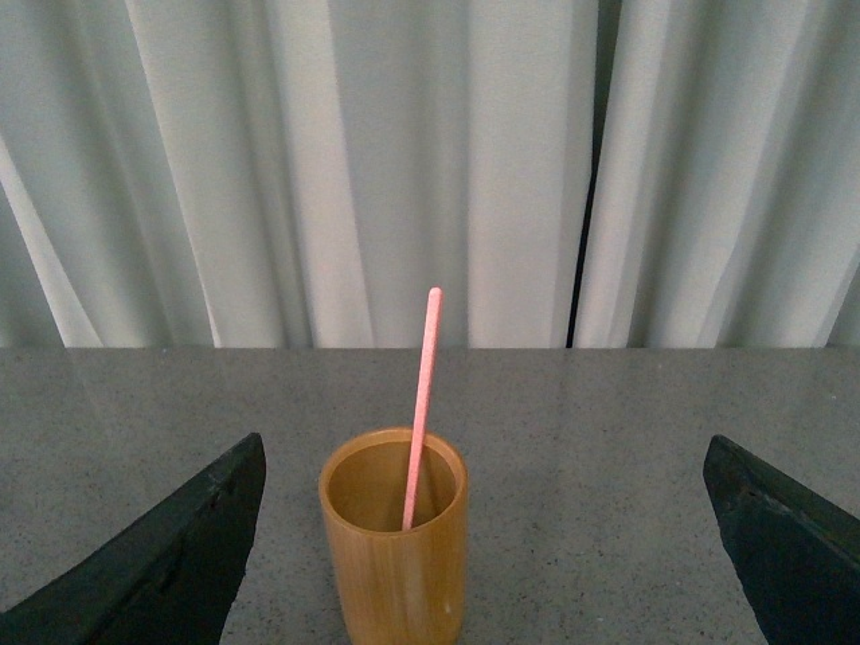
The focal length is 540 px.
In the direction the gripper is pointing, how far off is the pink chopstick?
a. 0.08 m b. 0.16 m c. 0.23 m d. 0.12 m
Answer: b
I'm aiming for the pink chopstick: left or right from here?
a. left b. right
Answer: a
